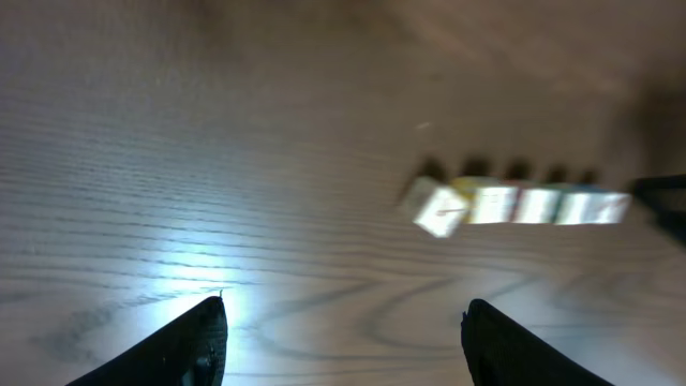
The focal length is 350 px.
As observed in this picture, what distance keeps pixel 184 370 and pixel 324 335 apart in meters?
0.218

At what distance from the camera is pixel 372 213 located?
10.17 inches

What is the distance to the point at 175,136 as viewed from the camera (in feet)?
0.635

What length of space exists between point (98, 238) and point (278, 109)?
126mm

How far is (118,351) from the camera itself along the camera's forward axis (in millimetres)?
220

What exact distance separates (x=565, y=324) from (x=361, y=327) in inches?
10.92

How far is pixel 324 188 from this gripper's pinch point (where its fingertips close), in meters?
0.148

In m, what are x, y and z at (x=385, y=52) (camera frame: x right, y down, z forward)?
(0.026, -0.091, 0.223)

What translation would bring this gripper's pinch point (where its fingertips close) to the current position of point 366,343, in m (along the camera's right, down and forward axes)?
(0.019, 0.095, 0.202)

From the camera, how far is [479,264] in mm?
319

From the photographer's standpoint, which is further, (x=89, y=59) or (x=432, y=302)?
(x=432, y=302)

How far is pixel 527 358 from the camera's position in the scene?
0.064 m

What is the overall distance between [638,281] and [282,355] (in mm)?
458

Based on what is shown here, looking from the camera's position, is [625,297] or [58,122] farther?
[625,297]

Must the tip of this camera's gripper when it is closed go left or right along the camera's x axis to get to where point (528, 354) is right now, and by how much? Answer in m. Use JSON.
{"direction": "right", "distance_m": 0.035}

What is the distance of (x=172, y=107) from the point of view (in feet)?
0.619

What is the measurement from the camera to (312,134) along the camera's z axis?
22.3 cm

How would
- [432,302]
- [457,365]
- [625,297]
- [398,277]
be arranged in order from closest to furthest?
[398,277]
[432,302]
[457,365]
[625,297]

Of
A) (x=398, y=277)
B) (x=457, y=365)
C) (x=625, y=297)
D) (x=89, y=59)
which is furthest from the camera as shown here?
(x=625, y=297)

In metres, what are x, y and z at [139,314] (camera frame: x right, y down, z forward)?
(-0.130, 0.076, 0.218)

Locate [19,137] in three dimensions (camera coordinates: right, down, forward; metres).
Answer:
(-0.159, -0.027, 0.168)

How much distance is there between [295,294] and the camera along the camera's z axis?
0.255 meters

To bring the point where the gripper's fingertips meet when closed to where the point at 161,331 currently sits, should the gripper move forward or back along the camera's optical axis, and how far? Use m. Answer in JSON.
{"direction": "back", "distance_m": 0.024}

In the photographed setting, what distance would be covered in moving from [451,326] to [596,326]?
24.5 cm

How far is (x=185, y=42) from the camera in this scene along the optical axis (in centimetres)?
18.2

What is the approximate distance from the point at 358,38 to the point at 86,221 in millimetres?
189
